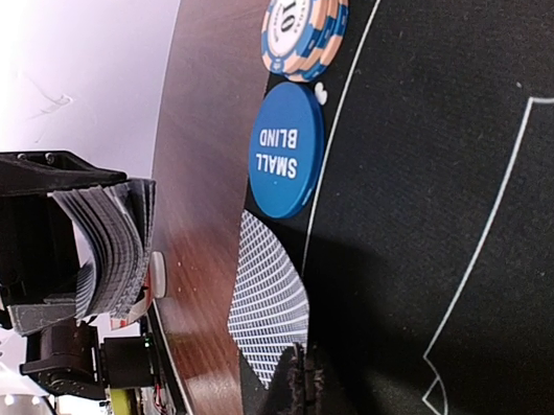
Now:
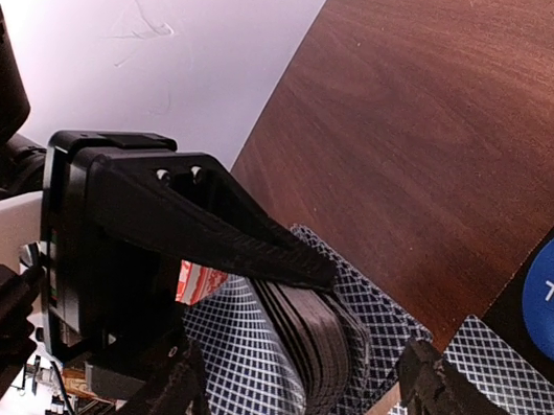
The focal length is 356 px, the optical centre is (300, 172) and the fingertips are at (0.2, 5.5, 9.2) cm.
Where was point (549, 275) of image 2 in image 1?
[256, 149]
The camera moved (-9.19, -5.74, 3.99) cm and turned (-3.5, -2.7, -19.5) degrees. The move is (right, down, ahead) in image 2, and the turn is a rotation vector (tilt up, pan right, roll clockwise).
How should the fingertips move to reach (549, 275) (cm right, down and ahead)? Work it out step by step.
Match in image 1: (256, 149)
Lens distortion: too large to triangulate
Depth ≈ 9.9 cm
Right of the camera ≈ 8.7 cm
Down from the camera ≈ 3.6 cm
Offset = (right, down, depth) − fingertips = (8.7, 3.6, 9.9) − (0.2, 5.5, 9.2) = (8.5, -1.9, 0.7) cm
Between the fingers? no
